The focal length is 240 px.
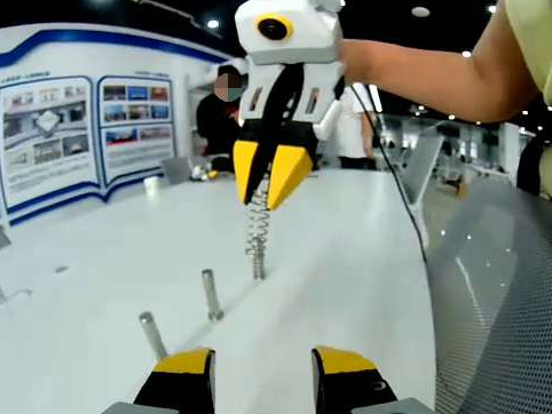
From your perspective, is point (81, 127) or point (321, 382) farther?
point (81, 127)

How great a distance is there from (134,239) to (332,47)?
52.2cm

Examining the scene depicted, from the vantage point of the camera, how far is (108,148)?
1823mm

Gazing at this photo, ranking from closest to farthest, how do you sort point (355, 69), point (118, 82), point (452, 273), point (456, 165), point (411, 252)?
point (355, 69) → point (452, 273) → point (411, 252) → point (118, 82) → point (456, 165)

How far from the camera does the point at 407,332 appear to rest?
196 millimetres

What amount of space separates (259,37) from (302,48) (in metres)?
0.03

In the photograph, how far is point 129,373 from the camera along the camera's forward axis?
148mm

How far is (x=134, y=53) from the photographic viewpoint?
1.85m

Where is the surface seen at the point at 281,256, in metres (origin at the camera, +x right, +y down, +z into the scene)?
(0.009, 0.079, 0.380)

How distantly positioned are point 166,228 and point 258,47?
19.24 inches

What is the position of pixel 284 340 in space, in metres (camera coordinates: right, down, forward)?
(0.010, 0.125, 0.204)

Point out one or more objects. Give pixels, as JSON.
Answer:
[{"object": "held spring", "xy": [255, 229]}]

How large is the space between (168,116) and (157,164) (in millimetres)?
583

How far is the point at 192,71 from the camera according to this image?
264.3cm

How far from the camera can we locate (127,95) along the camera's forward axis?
1.91 meters

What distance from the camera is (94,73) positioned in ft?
4.97

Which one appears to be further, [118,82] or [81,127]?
[118,82]

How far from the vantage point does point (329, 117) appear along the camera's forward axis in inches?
6.59
